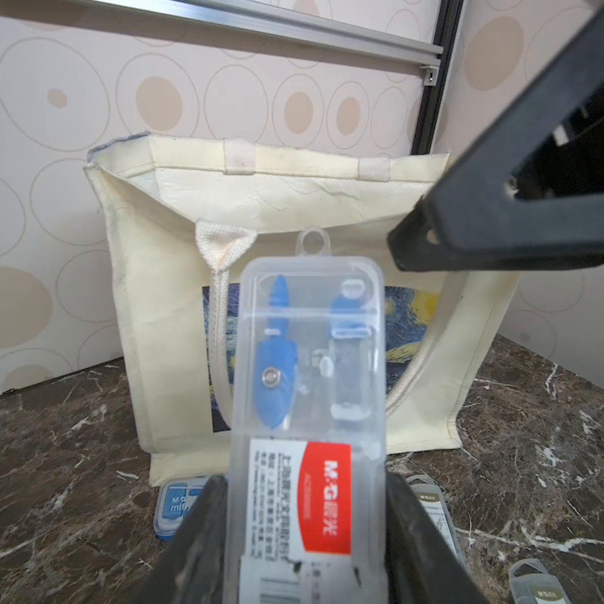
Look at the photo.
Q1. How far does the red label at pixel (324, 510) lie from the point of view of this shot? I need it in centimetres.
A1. 8.2 centimetres, roughly.

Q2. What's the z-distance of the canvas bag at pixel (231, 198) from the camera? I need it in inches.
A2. 15.1 inches from the camera.

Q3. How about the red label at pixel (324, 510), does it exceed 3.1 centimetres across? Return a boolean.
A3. False

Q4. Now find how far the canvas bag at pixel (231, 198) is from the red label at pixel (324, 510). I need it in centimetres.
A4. approx 35.1 centimetres

